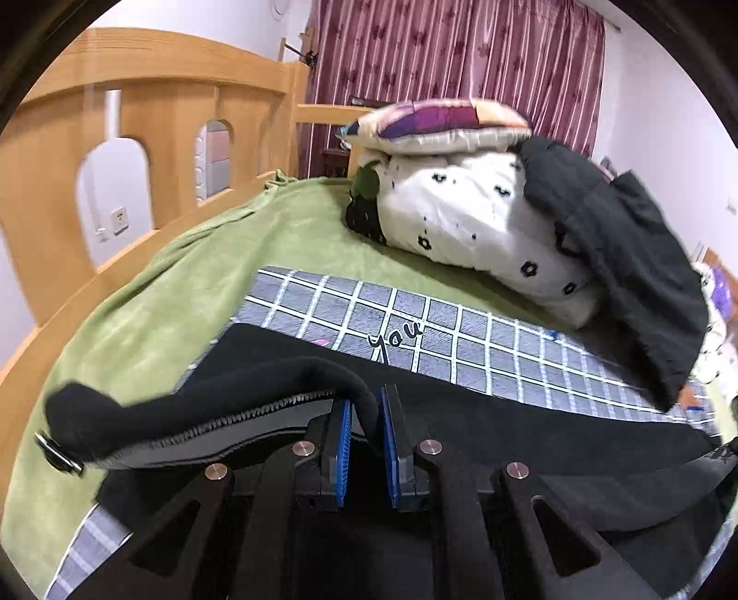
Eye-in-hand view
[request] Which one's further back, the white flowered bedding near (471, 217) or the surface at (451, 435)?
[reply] the white flowered bedding near (471, 217)
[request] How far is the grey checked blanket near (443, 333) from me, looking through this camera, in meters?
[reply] 0.323 meters
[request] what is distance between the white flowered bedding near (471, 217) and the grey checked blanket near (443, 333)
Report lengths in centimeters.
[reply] 17.4 centimeters
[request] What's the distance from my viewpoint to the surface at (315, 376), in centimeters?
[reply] 10.7 centimeters
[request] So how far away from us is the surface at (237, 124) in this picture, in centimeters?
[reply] 46.0 centimeters
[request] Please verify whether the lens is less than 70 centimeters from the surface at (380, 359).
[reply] yes
